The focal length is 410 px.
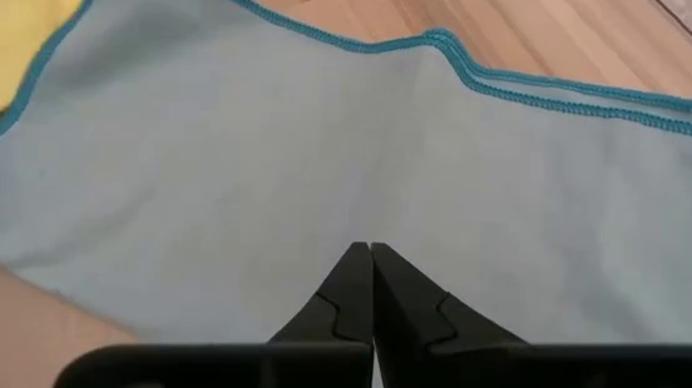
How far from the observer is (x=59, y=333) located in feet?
0.547

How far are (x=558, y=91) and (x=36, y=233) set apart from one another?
25.8 cm

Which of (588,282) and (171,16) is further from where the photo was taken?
(171,16)

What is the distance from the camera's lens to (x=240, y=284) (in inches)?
6.74

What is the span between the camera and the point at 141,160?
19.5cm

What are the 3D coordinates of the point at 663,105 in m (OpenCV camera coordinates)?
(0.152, -0.042, 0.194)

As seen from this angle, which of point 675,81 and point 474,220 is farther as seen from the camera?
point 675,81

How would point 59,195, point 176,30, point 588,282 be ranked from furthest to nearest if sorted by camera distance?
1. point 176,30
2. point 59,195
3. point 588,282

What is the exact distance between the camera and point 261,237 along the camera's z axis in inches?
7.03

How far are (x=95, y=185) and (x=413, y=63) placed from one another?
169mm

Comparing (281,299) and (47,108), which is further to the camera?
(47,108)

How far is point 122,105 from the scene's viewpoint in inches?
8.17

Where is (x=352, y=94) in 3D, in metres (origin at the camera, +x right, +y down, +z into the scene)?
(0.003, -0.050, 0.204)

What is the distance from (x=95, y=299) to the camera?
0.562 ft

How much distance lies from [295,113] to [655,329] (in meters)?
0.179

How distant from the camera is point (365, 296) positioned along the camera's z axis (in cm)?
7.4

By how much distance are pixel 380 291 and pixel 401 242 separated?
0.096 metres

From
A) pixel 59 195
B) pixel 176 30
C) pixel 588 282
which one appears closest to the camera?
pixel 588 282

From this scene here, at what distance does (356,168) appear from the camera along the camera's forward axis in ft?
0.621

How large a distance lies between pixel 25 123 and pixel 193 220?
0.370 ft

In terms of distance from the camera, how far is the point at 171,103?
8.15 inches

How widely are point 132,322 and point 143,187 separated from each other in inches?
2.43

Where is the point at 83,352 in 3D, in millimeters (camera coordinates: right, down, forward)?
(-109, 66, 165)
